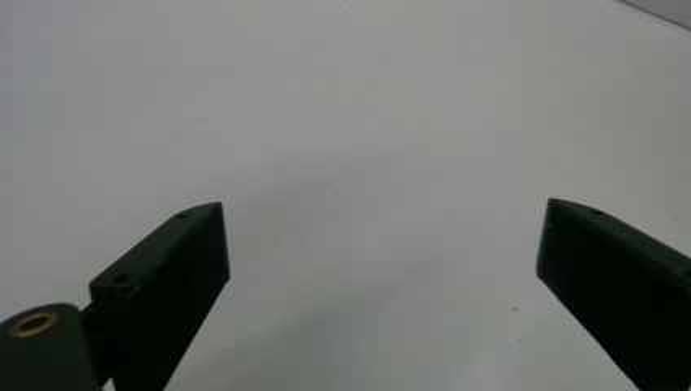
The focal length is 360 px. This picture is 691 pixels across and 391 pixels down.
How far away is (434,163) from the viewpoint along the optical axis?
0.197m

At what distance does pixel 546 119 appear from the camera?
22.9 centimetres

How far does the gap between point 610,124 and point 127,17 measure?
1.194ft

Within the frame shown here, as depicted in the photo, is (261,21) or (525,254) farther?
(261,21)

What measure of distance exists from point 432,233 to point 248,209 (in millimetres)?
89

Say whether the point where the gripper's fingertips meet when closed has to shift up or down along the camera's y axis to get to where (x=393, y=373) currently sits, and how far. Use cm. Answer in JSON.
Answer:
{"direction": "down", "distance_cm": 5.7}

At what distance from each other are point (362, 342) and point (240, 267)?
0.196ft

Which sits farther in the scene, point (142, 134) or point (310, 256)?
point (142, 134)

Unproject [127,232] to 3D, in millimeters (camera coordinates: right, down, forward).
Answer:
(-98, 16, 159)

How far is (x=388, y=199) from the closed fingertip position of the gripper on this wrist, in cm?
6.7

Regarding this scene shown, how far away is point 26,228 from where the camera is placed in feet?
0.515

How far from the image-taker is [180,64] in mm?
244

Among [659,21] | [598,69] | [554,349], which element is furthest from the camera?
[659,21]

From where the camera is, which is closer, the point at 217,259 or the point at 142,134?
the point at 217,259

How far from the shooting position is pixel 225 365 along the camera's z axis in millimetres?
127

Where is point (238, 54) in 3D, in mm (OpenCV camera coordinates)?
(-78, -103, 256)

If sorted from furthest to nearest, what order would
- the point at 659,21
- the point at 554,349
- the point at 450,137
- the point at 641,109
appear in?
the point at 659,21
the point at 641,109
the point at 450,137
the point at 554,349

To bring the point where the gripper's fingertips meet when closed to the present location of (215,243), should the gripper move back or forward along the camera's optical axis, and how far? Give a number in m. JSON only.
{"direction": "back", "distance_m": 0.024}

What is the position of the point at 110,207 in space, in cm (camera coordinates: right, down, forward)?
(-11.2, 0.6, 16.7)

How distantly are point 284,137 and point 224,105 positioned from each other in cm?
4.9

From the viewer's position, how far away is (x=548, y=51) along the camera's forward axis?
28.6 centimetres

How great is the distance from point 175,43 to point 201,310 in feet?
0.808

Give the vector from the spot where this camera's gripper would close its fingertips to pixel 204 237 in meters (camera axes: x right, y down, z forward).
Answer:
(-0.043, 0.002, -0.030)

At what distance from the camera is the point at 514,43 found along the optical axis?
291 millimetres

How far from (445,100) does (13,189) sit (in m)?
0.244

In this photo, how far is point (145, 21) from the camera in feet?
0.911

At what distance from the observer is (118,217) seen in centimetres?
16.3
